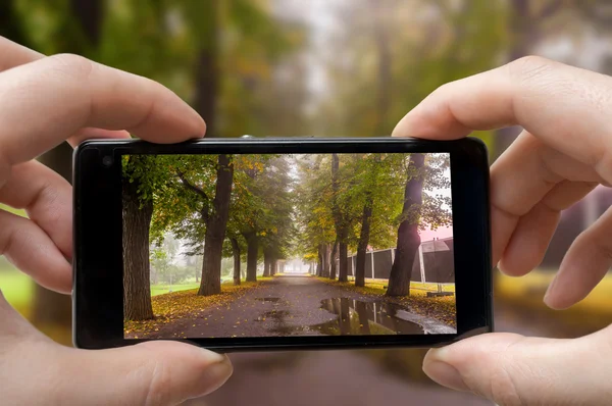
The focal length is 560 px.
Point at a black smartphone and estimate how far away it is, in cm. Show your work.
Location: (281, 242)
Opposite edges: (75, 245), (489, 242)
Size in the image = sqrt((489 - 75)^2 + (245 - 242)^2) = 414 px
Physical size ≈ 13.9 cm
Depth = focal length * physical size / size in the image = 560 * 13.9 / 414 = 18.8 cm
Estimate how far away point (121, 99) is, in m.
0.174
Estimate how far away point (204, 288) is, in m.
0.187
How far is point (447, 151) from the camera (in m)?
0.187
